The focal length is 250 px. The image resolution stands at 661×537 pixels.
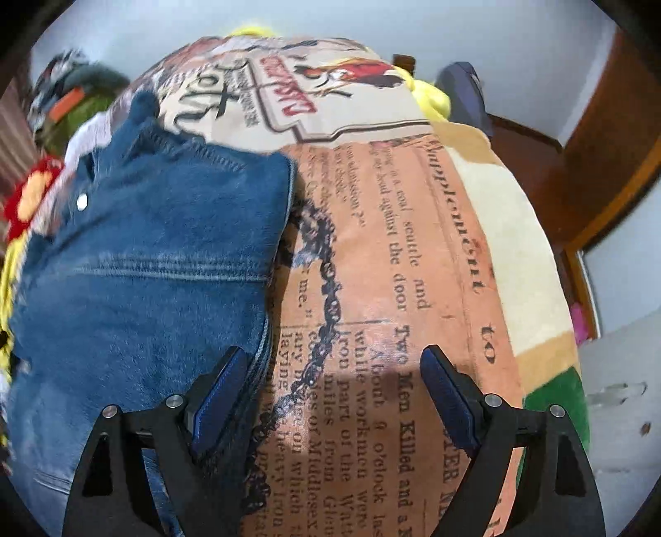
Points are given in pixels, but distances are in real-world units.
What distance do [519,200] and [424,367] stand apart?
0.628ft

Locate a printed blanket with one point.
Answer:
(413, 256)

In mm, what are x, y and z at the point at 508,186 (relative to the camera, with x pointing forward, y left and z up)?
(188, -167, 89)

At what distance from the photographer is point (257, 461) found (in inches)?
4.02

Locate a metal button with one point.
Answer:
(82,200)

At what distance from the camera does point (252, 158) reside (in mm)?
174

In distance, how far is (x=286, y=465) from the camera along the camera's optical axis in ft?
0.335

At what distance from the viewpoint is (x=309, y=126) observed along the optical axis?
0.702ft

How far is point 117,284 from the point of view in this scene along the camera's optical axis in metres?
0.124

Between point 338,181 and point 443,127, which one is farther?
point 443,127

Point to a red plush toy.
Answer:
[29, 198]

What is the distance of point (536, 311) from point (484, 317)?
53mm

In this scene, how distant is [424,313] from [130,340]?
0.170m

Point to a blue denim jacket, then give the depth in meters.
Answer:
[140,264], 0.128 meters

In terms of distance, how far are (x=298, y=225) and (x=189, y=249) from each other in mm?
75

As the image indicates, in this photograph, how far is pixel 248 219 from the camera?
0.141 meters

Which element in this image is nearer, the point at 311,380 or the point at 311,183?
the point at 311,380

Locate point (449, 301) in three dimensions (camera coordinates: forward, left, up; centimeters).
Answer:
(13.5, -6.7, -1.3)

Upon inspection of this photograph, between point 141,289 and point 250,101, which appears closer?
point 141,289

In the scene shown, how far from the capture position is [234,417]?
0.337 feet

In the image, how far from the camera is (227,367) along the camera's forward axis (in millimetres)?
89
